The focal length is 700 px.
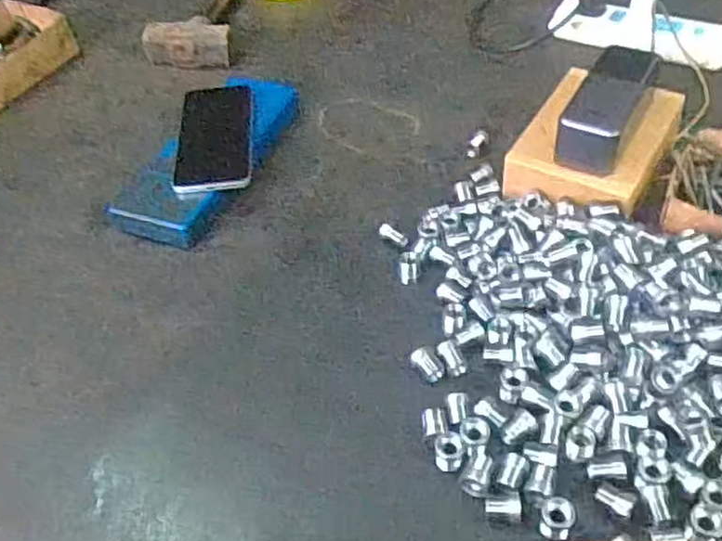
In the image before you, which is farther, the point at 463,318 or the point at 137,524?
the point at 463,318

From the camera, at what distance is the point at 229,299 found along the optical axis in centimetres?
63.2

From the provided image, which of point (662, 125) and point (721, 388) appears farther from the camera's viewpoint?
point (662, 125)

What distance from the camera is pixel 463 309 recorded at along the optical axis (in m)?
0.578

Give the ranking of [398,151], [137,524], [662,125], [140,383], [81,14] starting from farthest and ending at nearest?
1. [81,14]
2. [398,151]
3. [662,125]
4. [140,383]
5. [137,524]

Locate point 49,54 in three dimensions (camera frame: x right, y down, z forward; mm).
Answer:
(-408, -284, 929)

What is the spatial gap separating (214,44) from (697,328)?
0.658 meters

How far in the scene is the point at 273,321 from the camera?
60.8cm

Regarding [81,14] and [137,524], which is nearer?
[137,524]

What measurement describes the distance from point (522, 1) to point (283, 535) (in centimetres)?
74.8

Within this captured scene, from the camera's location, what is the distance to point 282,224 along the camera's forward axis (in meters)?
0.684

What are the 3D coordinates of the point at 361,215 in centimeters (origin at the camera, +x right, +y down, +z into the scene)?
(0.0, -5.4, 68.6)

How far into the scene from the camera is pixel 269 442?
0.532 m

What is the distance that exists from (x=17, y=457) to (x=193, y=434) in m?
0.133

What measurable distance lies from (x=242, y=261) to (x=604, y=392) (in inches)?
13.32

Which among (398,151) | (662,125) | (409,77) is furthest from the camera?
(409,77)

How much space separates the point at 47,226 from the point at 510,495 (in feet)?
1.688

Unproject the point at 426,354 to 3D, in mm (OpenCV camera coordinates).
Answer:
(51, 66, 549)

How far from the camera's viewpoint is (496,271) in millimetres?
594

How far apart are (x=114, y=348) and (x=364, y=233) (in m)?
0.245

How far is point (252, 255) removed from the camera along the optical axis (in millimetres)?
662

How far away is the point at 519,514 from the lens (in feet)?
1.487

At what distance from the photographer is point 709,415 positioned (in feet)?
1.562
